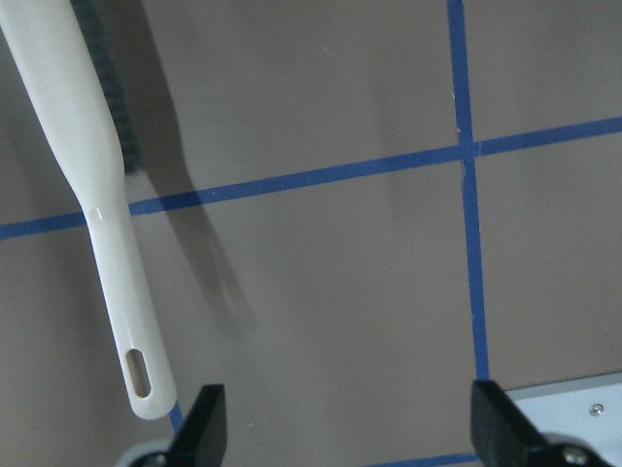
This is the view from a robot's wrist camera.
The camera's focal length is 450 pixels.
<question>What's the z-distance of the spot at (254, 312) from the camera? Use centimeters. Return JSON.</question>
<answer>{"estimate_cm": 33.0}</answer>
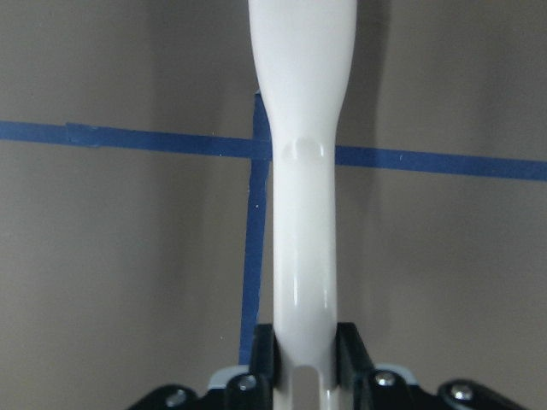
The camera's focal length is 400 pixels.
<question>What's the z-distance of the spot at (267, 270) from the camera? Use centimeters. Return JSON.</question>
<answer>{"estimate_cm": 21.9}</answer>
